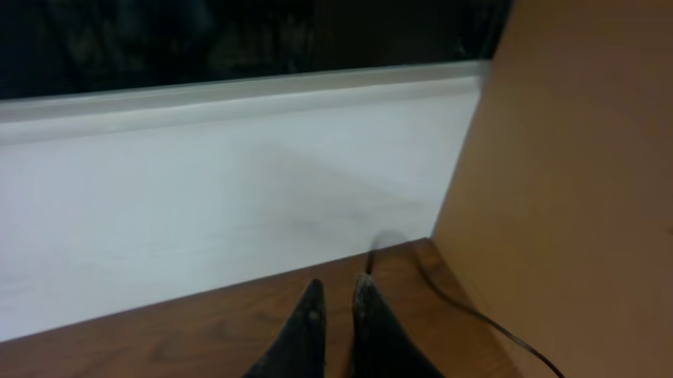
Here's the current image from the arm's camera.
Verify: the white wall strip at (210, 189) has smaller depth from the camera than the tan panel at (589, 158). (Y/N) N.
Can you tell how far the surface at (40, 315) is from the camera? Roughly 51.5 centimetres.
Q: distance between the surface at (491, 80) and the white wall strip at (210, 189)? roughly 44.1 centimetres
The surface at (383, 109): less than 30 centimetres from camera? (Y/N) N.
